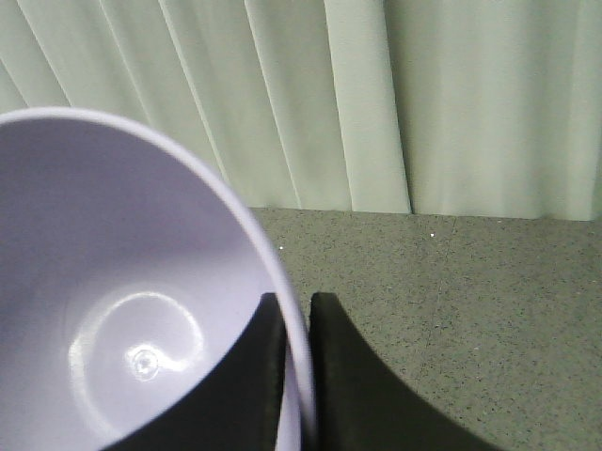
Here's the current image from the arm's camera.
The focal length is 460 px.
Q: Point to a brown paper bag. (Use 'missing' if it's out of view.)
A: missing
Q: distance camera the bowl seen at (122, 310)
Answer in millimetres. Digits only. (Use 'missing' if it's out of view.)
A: 167
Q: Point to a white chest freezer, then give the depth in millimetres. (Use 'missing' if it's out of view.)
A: missing
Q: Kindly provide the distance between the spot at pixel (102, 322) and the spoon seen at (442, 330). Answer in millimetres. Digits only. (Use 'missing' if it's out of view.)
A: missing
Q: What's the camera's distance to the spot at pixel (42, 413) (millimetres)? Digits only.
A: 152
